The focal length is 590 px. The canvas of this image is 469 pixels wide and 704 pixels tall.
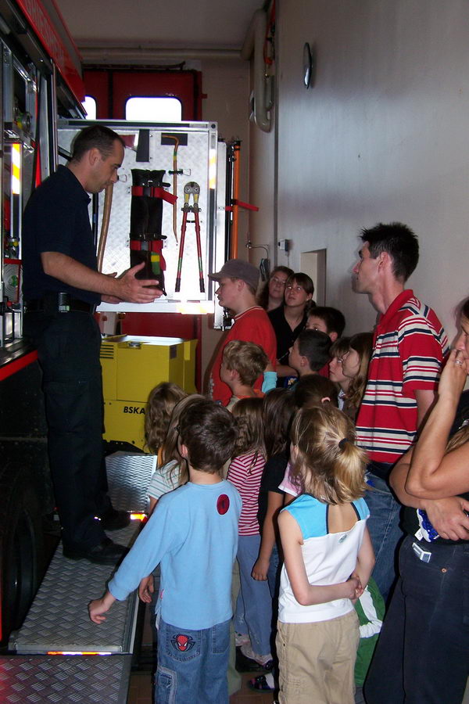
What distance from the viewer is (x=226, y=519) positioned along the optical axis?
2.30 meters

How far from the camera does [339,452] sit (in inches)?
82.0

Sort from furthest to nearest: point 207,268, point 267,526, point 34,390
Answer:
1. point 207,268
2. point 34,390
3. point 267,526

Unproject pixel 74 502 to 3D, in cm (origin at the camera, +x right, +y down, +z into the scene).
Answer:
(-83, 78, 307)

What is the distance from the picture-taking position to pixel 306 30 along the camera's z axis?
6141 mm

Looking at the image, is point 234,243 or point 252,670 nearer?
point 252,670

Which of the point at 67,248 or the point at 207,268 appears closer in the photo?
the point at 67,248

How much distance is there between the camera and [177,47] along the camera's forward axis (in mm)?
10555

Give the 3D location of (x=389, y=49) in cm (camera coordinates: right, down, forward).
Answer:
(93, -180, 354)

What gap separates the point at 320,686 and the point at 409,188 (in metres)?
2.45

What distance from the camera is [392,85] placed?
3494 mm

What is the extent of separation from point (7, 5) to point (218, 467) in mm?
2312

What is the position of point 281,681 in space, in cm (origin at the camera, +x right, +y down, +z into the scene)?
(17, 121, 218)

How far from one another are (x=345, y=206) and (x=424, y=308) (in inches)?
87.6

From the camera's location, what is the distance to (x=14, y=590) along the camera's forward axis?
2.79 metres

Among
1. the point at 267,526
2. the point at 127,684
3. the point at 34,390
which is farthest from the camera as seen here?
the point at 34,390

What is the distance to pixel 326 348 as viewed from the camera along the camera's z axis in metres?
4.02

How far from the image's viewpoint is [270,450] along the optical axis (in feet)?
9.86

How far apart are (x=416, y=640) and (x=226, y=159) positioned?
3.94 metres

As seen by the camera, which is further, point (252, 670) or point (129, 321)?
point (129, 321)

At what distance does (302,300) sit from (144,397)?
5.33 feet

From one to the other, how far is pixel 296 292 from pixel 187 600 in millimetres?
3371

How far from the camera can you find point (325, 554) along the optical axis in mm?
2117
